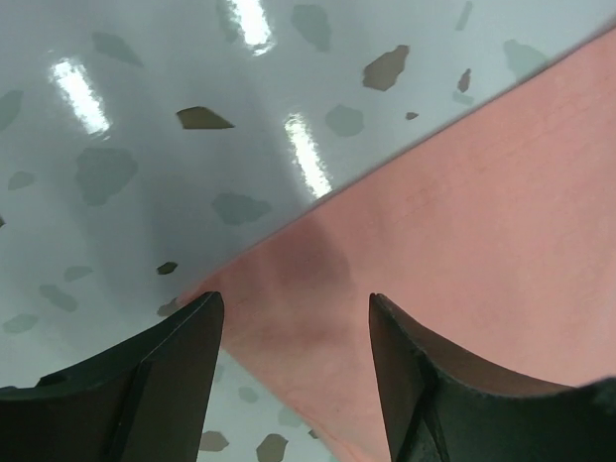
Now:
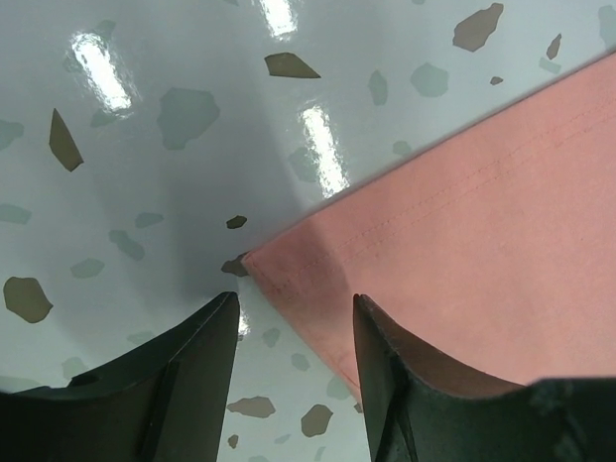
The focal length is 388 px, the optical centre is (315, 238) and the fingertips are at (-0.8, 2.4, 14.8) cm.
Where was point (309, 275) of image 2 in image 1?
[247, 310]
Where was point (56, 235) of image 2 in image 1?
out of view
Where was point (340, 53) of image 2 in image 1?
[252, 102]
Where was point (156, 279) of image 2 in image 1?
[91, 327]
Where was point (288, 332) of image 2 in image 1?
[232, 366]
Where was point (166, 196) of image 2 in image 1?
[92, 249]
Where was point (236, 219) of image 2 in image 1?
[166, 265]
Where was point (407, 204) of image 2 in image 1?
[338, 236]
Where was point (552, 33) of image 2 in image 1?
[460, 68]
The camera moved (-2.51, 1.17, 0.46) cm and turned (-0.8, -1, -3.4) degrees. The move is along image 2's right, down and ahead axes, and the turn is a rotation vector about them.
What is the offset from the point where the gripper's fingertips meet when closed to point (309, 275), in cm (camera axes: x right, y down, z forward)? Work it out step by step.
Same point in image 1: (247, 310)
Lens distortion: small
With the camera's turn undone = (247, 310) rotated by (0.8, 1, 3.4) degrees = (250, 300)
Parallax in x = 250 - 309 = -59 px
Pixels from centre = 250 - 315 = -65 px
Depth = (focal length * move right - pixels from centre * move ahead) / parallax = (388 * (-2.51) - (-65) * 0.46) / (-59) = (-973.88 - (-29.9)) / (-59) = -943.98 / (-59) = 16.0 cm
Right of the camera = (x - centre x) * depth / focal length = (309 - 315) * 16.0 / 388 = -0.2 cm
Down from the camera = (y - centre y) * depth / focal length = (275 - 238) * 16.0 / 388 = 1.5 cm
Offset = (right, down, depth) - fingertips = (-0.2, 1.5, 16.0) - (-0.8, 2.4, 14.8) = (0.6, -0.9, 1.2) cm
Between the fingers? maybe
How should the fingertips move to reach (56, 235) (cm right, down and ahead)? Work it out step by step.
Same point in image 1: out of view, so can't triangulate
Estimated depth ~ 13.0 cm
Right of the camera = (x - centre x) * depth / focal length = (56 - 315) * 13.0 / 388 = -8.7 cm
Down from the camera = (y - centre y) * depth / focal length = (235 - 238) * 13.0 / 388 = -0.1 cm
Offset = (right, down, depth) - fingertips = (-8.7, -0.1, 13.0) - (-0.8, 2.4, 14.8) = (-7.9, -2.5, -1.8) cm
Between the fingers? no
